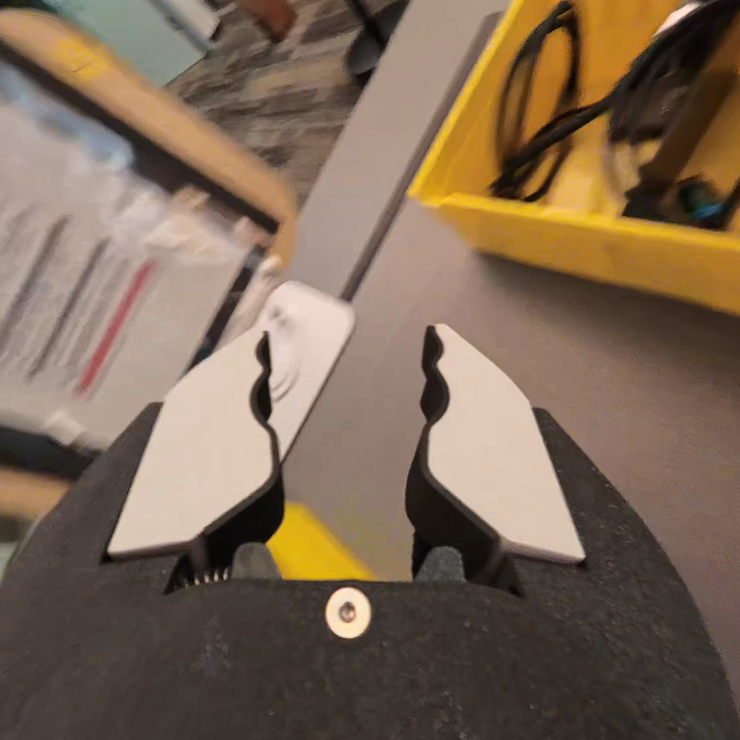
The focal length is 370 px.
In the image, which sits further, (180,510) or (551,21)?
(551,21)

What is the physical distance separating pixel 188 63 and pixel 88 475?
464.3 centimetres

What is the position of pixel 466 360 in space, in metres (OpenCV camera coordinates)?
(0.028, -0.003, 0.110)

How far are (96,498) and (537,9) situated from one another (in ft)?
1.454

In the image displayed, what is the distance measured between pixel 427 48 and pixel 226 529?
24.99 inches

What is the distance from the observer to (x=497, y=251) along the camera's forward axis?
13.42 inches

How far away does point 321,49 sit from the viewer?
6.663 feet

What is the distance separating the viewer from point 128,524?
0.063m

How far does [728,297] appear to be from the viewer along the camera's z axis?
232 millimetres

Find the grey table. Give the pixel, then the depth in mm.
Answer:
[579, 413], 286 mm

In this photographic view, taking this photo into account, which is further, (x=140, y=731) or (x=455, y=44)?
(x=455, y=44)

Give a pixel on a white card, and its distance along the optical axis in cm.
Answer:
(309, 342), 45.5 cm

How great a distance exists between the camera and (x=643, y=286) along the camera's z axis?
270 millimetres

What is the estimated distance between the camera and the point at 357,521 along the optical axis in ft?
1.187

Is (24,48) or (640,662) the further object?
(24,48)

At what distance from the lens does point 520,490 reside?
0.073 m

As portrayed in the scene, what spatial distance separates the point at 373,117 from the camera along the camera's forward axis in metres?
0.508

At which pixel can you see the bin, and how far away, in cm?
(602, 243), 23.3 cm

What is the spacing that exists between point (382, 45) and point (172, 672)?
7.075 feet

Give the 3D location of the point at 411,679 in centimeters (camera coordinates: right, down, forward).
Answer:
(0.5, 3.6, 4.6)
